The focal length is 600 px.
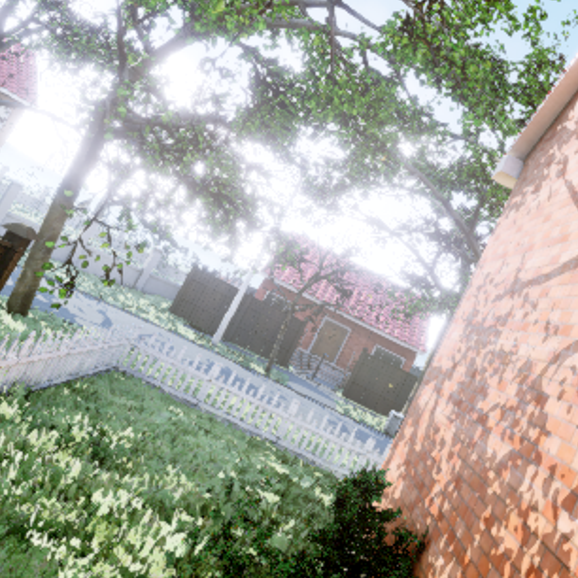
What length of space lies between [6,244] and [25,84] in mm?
34336

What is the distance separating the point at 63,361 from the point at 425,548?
767 cm

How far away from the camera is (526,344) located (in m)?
5.49

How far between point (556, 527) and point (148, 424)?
8900 mm

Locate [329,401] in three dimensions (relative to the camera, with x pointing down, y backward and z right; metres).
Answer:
(4.85, -27.04, 2.02)

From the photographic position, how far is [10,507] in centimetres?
658

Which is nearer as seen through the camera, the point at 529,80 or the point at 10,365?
the point at 10,365

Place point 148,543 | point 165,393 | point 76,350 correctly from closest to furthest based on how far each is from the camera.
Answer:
point 148,543, point 76,350, point 165,393

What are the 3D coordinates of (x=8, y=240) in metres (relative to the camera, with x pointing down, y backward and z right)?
(-0.59, -7.61, -3.09)

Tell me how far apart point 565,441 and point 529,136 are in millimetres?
6283

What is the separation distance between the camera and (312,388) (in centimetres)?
2832

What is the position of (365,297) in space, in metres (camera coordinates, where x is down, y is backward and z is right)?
(0.44, -36.90, 4.94)

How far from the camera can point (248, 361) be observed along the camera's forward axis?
89.9 feet

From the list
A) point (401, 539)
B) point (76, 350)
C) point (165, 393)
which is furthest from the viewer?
point (165, 393)

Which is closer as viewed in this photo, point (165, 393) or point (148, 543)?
point (148, 543)

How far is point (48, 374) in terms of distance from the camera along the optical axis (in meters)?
11.1

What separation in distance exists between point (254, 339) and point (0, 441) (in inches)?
876

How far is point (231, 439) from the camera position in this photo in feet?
43.4

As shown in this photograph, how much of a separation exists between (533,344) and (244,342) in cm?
2524

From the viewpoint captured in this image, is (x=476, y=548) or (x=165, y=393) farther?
(x=165, y=393)

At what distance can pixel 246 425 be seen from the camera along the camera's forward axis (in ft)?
47.8

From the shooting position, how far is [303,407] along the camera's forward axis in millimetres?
22852

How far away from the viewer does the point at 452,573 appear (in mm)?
4864
